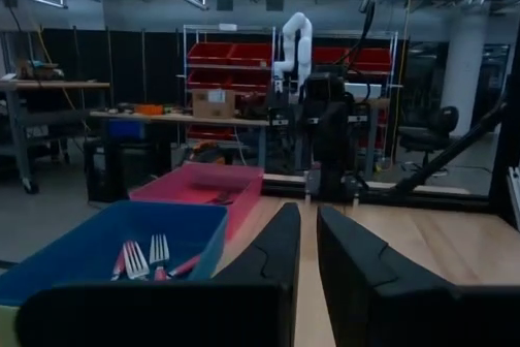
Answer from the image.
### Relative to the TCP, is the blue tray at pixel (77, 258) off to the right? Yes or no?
no

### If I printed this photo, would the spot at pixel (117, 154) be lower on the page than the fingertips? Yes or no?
No.

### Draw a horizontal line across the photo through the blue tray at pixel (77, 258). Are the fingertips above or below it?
In the photo, the fingertips are above the blue tray at pixel (77, 258).

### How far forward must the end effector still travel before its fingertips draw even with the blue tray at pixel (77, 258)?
0.265 metres more.

